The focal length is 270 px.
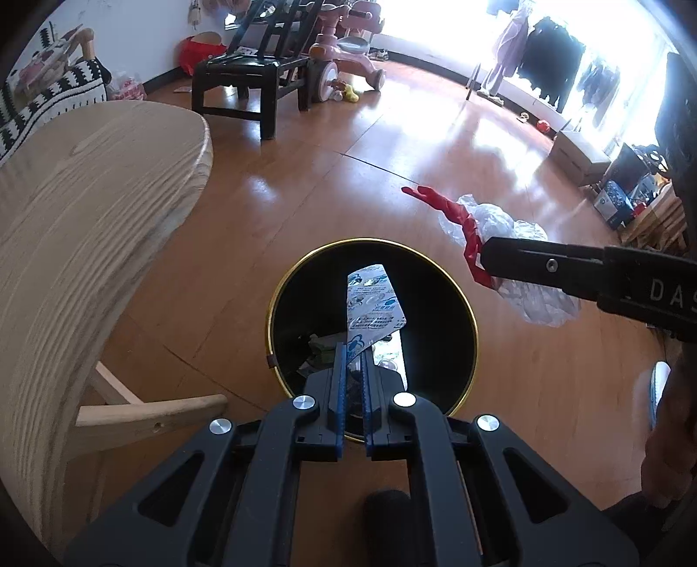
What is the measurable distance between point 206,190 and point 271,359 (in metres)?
0.660

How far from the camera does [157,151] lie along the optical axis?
0.104 meters

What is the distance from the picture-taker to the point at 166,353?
446 mm

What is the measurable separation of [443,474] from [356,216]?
27.83 inches

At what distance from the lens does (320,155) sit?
846 mm

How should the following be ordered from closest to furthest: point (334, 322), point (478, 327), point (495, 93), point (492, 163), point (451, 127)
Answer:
point (334, 322) → point (478, 327) → point (492, 163) → point (451, 127) → point (495, 93)

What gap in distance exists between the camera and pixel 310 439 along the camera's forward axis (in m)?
0.067

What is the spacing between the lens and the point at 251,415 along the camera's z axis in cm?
42.5

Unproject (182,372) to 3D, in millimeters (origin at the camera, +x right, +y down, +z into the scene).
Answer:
(-331, 178, 435)

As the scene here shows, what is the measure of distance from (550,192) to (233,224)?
158.6 cm

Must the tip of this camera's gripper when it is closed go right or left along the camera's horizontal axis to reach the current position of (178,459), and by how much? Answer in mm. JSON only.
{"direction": "left", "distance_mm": 46}

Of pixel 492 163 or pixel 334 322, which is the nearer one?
pixel 334 322

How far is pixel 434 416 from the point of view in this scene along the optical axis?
0.225 ft

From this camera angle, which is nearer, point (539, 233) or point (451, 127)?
point (539, 233)

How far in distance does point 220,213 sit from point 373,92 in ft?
4.163

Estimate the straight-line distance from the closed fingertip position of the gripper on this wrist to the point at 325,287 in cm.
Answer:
25.6

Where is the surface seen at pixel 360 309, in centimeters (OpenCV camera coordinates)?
(0.6, 1.5, 15.1)

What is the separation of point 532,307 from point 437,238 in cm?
65.9

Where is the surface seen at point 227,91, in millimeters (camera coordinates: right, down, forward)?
(-691, -1079, 1112)

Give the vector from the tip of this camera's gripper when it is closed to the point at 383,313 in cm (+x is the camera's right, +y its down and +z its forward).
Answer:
(1.9, -1.8, 1.3)

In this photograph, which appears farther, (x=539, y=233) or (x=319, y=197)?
(x=319, y=197)

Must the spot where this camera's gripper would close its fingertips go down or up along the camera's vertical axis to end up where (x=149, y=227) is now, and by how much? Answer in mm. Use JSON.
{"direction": "up", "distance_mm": 56}

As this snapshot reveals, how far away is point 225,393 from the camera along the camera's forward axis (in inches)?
17.18

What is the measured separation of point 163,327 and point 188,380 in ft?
0.440

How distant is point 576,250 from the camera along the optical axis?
79 millimetres

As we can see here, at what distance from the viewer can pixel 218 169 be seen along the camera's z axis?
0.739m

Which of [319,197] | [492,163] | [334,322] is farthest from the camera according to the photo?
[492,163]
